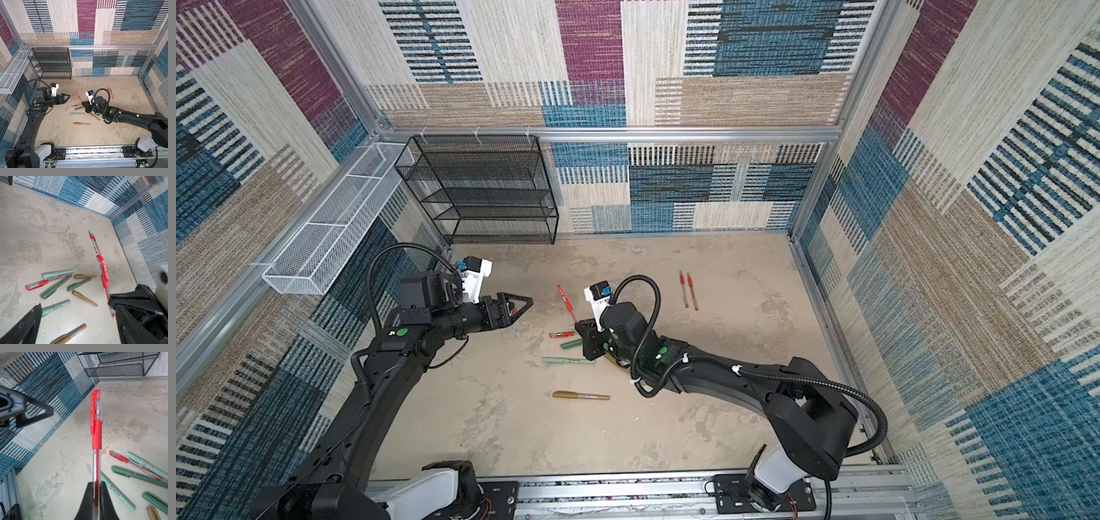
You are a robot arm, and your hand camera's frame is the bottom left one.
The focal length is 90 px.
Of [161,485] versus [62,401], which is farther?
[62,401]

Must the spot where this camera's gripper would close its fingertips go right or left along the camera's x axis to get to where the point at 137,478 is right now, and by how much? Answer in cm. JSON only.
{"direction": "right", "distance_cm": 12.8}

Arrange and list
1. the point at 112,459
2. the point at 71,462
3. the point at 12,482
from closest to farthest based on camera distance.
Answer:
the point at 112,459 < the point at 71,462 < the point at 12,482

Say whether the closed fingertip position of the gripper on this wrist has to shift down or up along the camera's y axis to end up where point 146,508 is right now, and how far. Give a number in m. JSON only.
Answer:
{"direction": "down", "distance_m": 0.101}

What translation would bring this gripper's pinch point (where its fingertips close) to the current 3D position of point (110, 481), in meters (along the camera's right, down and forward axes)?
(0.064, 0.072, 0.170)

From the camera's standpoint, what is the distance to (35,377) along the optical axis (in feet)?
1.628

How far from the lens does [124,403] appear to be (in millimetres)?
400

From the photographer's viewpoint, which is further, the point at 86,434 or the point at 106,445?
the point at 86,434

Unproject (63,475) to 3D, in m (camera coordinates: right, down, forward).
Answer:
(-0.072, 0.135, 0.365)

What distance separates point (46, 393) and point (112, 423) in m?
0.400

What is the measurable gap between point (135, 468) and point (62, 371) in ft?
1.923

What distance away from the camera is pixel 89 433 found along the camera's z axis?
0.412 metres

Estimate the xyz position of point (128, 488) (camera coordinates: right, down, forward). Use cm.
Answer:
(11.6, 12.5, 23.1)

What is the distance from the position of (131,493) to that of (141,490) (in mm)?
26

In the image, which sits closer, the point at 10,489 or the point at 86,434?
the point at 86,434

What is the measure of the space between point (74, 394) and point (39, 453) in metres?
0.393

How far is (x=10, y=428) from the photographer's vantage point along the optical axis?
0.510 metres

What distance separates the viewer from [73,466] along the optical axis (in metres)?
0.364

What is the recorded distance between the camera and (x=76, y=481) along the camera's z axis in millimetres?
324

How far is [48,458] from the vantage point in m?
0.463

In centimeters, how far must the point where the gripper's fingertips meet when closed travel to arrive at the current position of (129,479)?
19.2

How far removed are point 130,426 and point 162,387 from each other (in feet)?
0.681

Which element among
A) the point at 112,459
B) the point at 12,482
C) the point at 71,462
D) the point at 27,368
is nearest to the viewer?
the point at 112,459

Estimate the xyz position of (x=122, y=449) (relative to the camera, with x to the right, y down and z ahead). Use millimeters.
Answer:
(125, 40, 294)

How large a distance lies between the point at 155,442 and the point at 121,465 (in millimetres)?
115

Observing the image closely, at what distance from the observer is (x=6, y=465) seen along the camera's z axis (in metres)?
0.557

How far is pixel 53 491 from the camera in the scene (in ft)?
1.154
